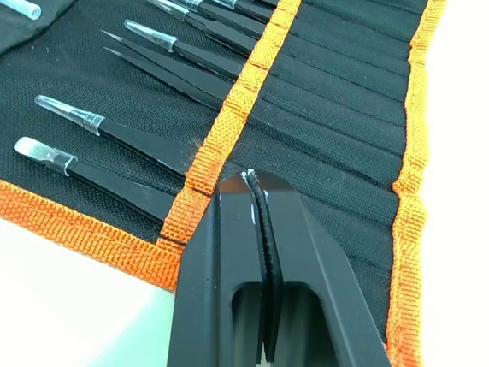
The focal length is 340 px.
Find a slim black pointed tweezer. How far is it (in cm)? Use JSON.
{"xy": [148, 200], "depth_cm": 10.1}
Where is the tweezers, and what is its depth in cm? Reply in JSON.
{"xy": [250, 26], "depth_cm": 14.7}
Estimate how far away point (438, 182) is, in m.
0.115
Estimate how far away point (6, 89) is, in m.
0.115
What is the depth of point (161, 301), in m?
0.089
